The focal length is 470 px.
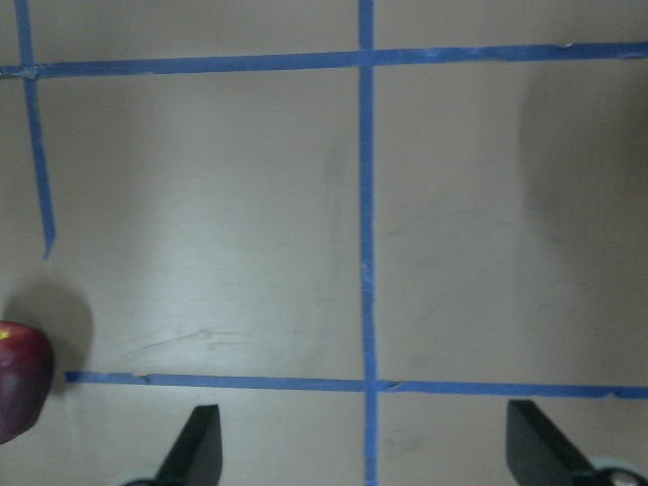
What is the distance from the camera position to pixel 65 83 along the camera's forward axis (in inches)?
13.23

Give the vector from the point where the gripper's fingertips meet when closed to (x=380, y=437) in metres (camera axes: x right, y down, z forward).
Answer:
(0.031, 0.095, 0.209)

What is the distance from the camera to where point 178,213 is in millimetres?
348

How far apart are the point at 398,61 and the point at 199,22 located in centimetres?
13.6

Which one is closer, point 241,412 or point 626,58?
point 626,58

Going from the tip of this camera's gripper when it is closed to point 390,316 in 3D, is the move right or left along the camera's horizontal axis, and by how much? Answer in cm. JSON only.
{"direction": "right", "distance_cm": 3.6}

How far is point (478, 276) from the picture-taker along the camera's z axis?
13.21 inches

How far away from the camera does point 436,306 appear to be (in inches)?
13.51

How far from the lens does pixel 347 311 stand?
13.79 inches

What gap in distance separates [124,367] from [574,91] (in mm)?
387

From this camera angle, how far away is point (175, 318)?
14.39 inches

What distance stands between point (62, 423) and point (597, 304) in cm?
43.5

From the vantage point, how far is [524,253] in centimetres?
32.9

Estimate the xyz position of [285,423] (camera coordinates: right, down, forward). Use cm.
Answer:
(-3.3, 14.4, 37.5)

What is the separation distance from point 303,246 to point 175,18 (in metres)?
0.179

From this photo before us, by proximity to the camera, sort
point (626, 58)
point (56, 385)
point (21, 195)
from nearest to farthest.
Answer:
point (626, 58) < point (21, 195) < point (56, 385)

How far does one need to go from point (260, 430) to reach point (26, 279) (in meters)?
0.221

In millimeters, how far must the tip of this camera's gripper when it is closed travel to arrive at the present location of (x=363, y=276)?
187

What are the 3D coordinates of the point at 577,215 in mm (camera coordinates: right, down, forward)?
(171, -19, 320)

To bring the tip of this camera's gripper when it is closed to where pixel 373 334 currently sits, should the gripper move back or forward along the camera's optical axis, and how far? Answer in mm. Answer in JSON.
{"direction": "forward", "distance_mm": 192}

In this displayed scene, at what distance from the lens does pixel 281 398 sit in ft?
1.215

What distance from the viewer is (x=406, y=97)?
0.315 metres

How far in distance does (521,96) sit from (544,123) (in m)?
0.023

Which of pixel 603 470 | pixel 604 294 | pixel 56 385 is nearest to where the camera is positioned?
pixel 603 470

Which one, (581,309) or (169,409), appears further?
(169,409)

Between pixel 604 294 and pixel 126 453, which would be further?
pixel 126 453

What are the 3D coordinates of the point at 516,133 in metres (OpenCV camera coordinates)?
(0.127, -0.073, 0.313)
